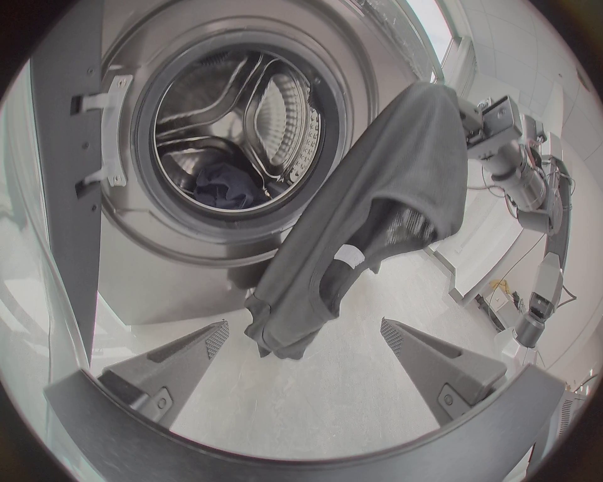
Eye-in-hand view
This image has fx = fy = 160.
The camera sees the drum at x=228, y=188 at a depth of 35 centimetres.
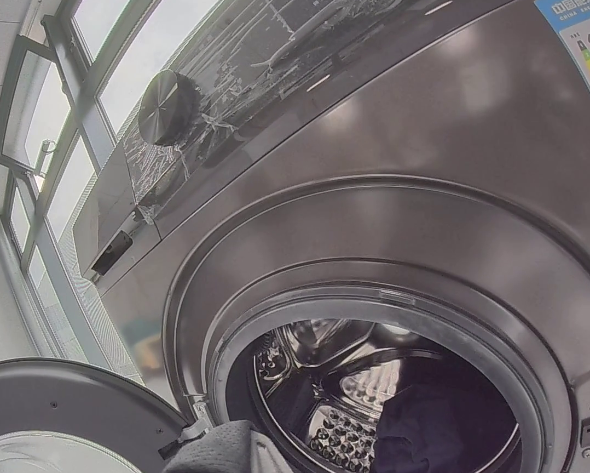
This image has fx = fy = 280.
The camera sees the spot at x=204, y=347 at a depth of 27 centimetres.
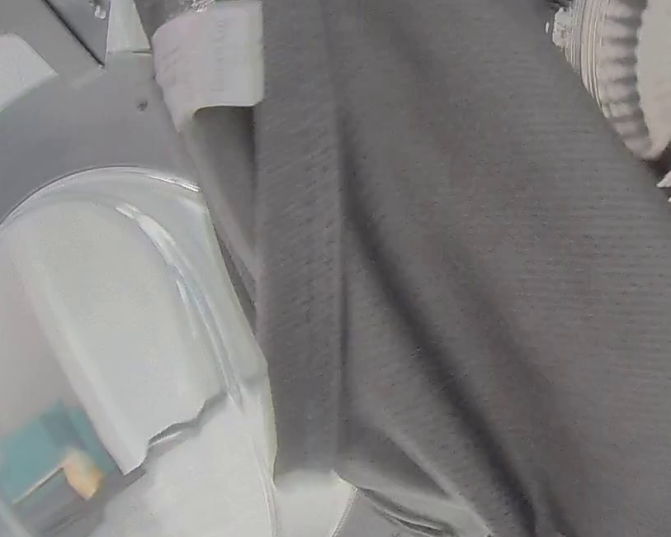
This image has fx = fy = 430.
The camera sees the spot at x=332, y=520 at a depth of 26 centimetres.
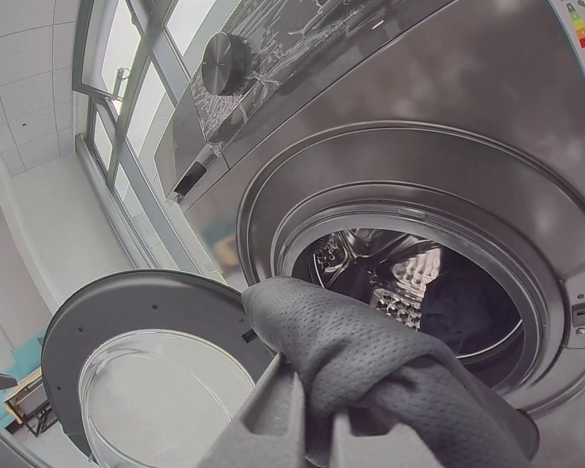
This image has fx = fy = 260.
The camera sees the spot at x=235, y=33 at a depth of 19 centimetres.
